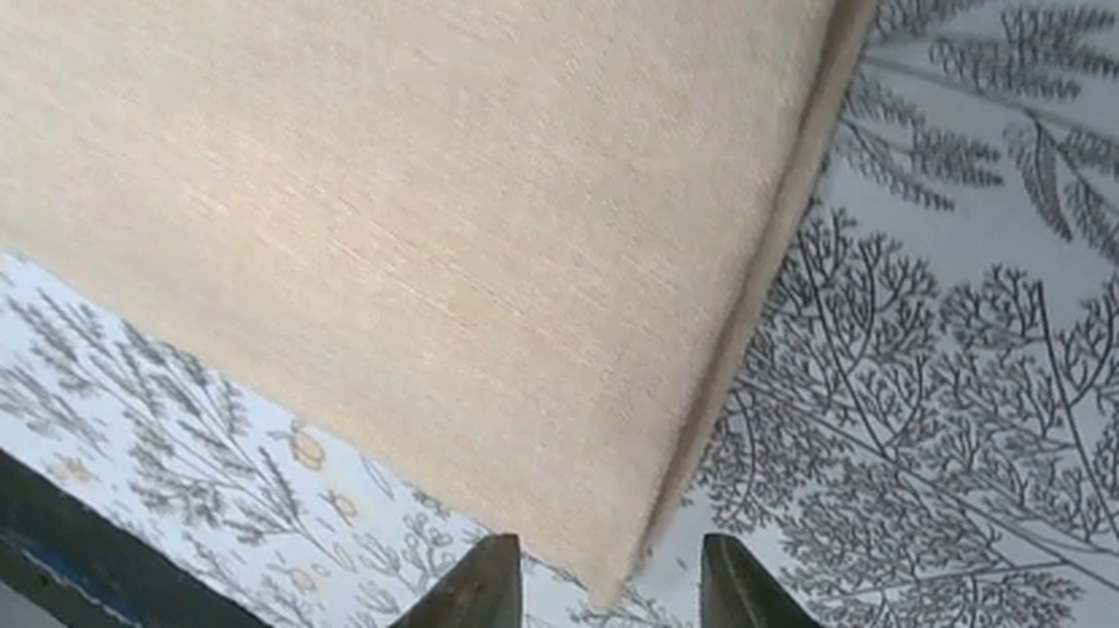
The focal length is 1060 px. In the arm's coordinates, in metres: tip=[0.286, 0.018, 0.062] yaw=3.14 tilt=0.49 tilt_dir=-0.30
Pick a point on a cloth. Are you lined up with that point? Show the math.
Cloth: pixel (416, 84)
Going straight down, the gripper lands at: (746, 358)
Offset right in the image: about -0.061 m
Offset up in the image: about 0.038 m
Image right, in the arm's axes = (cos(yaw), sin(yaw)) = (cos(3.14), sin(3.14)) = (-1.000, 0.002)
Image up, in the arm's axes = (-sin(yaw), cos(yaw)) = (-0.002, -1.000)
Move = offset right * image right + offset up * image up = -0.061 * (-1.000, 0.002) + 0.038 * (-0.002, -1.000) = (0.061, -0.038) m
Target = tip + move = (0.286, 0.018) + (0.061, -0.038) = (0.347, -0.020) m
Length of the move = sqrt(0.061^2 + (-0.038)^2) = 0.072 m
Lined up (within 0.02 m)? 0.072 >= 0.02, so no
